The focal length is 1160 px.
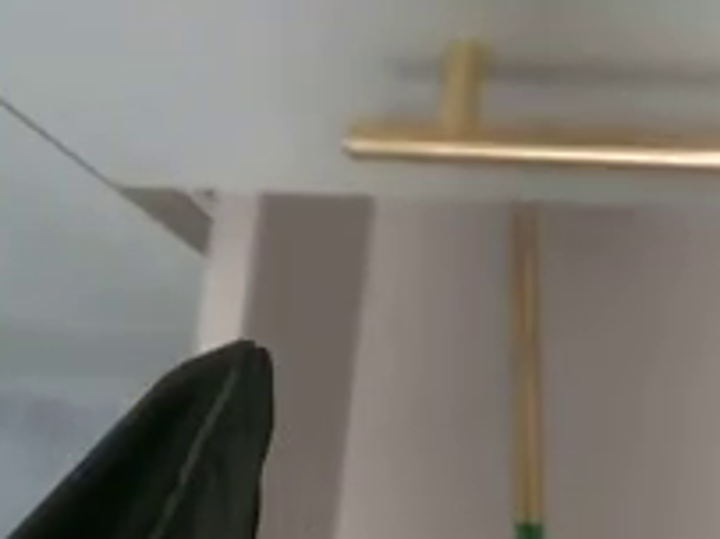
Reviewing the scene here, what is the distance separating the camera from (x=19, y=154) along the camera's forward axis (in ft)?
1.378

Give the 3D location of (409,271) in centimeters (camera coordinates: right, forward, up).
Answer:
(2.7, 59.6, -0.1)

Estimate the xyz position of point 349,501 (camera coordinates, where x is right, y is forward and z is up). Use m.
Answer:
(-0.004, 0.572, -0.113)

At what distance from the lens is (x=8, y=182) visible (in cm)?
44.7

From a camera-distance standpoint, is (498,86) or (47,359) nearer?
(498,86)

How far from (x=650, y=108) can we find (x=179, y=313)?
0.344 m

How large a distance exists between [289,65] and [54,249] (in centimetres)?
21.9

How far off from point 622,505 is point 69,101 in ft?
0.996

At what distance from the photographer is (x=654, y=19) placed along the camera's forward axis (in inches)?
11.08

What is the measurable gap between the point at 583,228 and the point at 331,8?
0.990ft

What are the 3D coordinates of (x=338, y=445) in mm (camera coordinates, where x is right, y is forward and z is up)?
(-9, 571, -85)

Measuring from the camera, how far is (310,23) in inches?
12.21

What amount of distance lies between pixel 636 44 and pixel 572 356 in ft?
0.944

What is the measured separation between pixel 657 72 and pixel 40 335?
0.471 metres

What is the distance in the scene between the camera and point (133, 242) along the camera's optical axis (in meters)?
0.502

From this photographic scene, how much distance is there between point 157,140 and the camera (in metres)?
0.398

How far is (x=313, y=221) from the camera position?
0.531m

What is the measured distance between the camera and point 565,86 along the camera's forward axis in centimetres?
31.9

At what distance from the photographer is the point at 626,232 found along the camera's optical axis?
1.880ft
